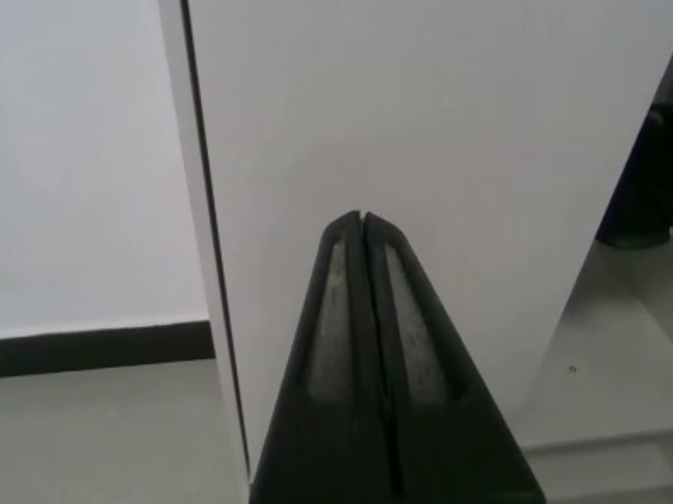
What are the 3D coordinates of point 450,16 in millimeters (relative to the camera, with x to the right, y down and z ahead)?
(52, -108, 257)

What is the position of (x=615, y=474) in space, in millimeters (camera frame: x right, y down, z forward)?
(337, 269, 681)

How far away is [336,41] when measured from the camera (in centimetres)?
25.3

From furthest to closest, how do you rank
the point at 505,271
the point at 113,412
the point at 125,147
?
the point at 113,412 > the point at 125,147 > the point at 505,271

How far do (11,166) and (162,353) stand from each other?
319 millimetres

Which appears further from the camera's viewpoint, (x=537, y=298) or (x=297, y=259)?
(x=537, y=298)

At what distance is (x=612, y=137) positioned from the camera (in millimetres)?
322

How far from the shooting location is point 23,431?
0.70m

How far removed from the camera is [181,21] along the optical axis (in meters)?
0.23

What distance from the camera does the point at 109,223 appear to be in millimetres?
641

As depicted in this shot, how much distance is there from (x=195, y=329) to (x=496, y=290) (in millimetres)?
488

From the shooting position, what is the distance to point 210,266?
0.31 meters

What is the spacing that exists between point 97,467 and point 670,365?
2.270ft

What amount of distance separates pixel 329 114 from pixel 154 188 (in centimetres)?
40.0

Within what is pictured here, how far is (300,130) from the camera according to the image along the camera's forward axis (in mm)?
277

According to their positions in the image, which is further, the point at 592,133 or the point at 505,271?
the point at 505,271

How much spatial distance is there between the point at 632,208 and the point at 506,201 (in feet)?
0.68

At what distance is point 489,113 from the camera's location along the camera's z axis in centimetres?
29.4

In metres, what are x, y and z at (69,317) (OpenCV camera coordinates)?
(-0.351, 0.086, 0.719)

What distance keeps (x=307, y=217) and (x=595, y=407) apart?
458 mm

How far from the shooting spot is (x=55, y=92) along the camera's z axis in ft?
1.77

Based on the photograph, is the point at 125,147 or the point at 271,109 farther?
the point at 125,147

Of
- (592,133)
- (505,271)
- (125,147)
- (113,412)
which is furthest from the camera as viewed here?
(113,412)
